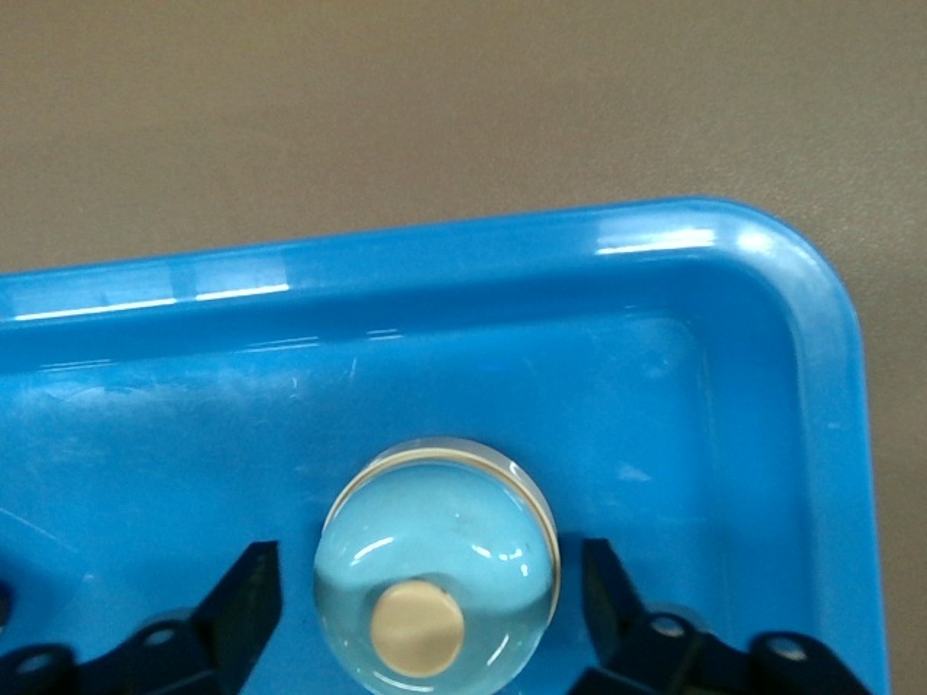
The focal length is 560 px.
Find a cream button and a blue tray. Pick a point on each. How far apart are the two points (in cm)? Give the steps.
Cream button: at (416, 623), depth ~ 11.5 cm
Blue tray: at (658, 355), depth ~ 14.9 cm
Difference in the image plane ~ 8.2 cm
Depth difference = 14.9 - 11.5 = 3.4 cm
Distance = sqrt(difference in the image plane**2 + depth difference**2) = sqrt(8.2**2 + 3.4**2) = 8.9 cm
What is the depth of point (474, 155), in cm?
15.6
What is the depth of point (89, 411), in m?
0.165
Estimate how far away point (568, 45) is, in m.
0.153
